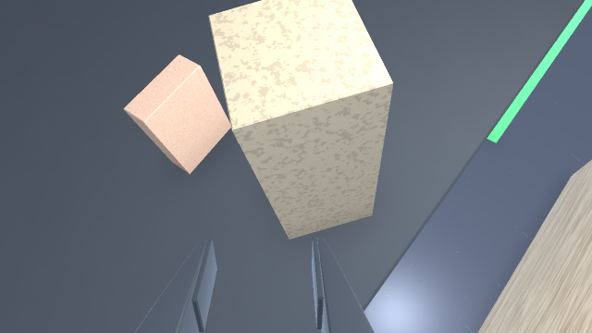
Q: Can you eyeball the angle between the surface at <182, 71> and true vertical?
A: 90 degrees
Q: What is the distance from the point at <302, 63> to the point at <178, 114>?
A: 20 cm
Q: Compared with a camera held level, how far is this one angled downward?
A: 62 degrees
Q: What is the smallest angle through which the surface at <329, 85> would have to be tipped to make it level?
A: 0 degrees
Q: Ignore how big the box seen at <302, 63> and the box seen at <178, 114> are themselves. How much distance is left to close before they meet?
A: 7 cm
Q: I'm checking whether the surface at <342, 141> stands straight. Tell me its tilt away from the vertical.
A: 0 degrees
